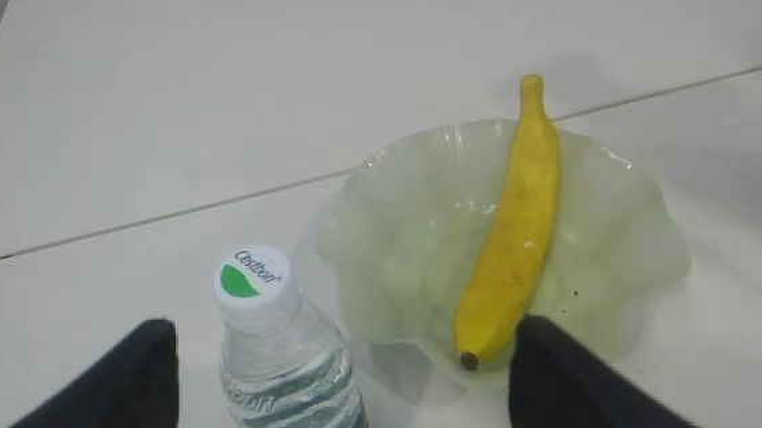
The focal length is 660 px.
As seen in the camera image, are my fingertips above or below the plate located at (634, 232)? The fingertips appear below the plate located at (634, 232) in the camera image.
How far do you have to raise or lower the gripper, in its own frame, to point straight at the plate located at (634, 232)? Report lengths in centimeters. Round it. The gripper's vertical error to the plate located at (634, 232), expressed in its own frame, is 10 centimeters down.
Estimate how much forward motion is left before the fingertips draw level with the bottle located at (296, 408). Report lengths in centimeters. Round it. Looks like 13 centimeters.
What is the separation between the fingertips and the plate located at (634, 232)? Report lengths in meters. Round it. About 0.35 meters.
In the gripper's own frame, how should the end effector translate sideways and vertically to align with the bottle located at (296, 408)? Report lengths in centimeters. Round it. Move the gripper 2 centimeters to the left and 11 centimeters down.
